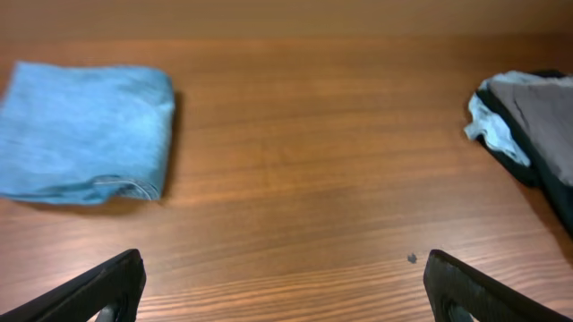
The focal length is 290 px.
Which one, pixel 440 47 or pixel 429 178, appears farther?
pixel 440 47

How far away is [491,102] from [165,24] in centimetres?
68.6

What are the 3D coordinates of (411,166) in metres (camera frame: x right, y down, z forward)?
(0.221, 0.009, 0.517)

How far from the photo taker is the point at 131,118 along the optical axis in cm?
43.9

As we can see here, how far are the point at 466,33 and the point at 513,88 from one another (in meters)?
0.214

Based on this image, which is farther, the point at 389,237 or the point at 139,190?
the point at 389,237

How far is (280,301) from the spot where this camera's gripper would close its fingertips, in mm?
325

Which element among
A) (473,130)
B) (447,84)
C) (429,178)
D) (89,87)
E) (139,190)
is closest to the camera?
(139,190)

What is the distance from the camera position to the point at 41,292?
0.356 m

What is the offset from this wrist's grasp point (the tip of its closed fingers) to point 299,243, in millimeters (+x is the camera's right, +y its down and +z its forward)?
(19, 86, 329)

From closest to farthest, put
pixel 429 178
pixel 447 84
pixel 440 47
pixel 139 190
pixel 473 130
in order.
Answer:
pixel 139 190, pixel 429 178, pixel 473 130, pixel 447 84, pixel 440 47

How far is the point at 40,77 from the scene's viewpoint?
1.421 feet

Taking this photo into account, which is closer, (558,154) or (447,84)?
(558,154)

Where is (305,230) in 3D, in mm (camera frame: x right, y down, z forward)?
(27, 103, 436)

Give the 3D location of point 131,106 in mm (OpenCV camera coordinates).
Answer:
(-241, -85, 445)

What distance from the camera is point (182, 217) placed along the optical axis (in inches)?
16.62

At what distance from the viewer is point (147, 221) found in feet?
1.358

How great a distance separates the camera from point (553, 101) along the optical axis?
0.608 m

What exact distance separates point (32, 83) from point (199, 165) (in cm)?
27.1

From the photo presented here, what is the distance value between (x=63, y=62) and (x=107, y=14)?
12.4 centimetres

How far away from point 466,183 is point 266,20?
0.504 metres

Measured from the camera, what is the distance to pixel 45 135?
40.6 cm

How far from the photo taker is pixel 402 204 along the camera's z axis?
476 millimetres

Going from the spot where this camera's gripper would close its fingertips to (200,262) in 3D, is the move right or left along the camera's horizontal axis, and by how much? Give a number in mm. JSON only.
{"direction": "left", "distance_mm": 117}

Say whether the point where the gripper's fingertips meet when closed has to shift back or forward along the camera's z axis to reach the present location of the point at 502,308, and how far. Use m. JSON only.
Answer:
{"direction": "back", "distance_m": 0.033}

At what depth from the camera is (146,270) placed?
1.253ft

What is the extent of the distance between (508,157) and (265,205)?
467mm
